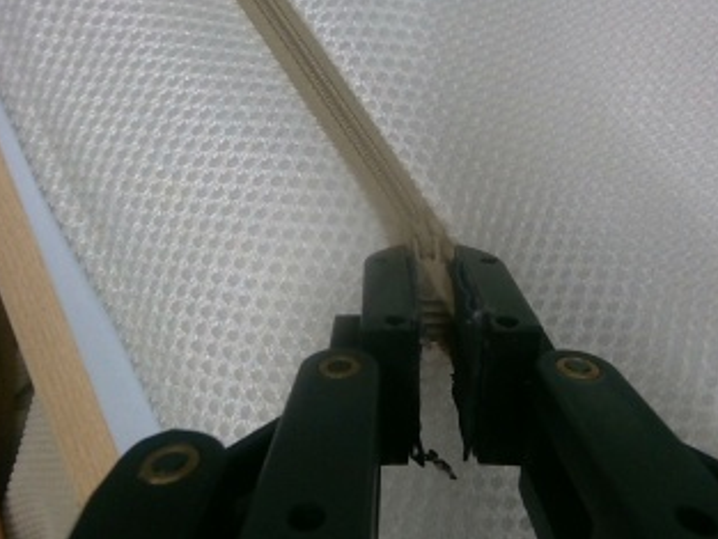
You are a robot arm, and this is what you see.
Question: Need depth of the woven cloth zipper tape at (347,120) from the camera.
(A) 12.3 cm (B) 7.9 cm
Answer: (A) 12.3 cm

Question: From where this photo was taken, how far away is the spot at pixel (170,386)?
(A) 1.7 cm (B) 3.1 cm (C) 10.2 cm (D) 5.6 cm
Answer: (C) 10.2 cm

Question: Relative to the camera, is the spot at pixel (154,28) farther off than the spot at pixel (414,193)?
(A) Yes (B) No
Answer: (A) Yes

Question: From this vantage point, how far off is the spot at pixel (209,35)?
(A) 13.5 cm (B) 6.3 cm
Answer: (A) 13.5 cm

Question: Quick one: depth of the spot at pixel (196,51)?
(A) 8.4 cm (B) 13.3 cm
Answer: (B) 13.3 cm

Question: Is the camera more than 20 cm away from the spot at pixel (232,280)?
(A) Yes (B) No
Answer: (B) No

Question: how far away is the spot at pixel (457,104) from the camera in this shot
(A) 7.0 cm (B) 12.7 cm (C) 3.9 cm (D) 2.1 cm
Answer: (B) 12.7 cm

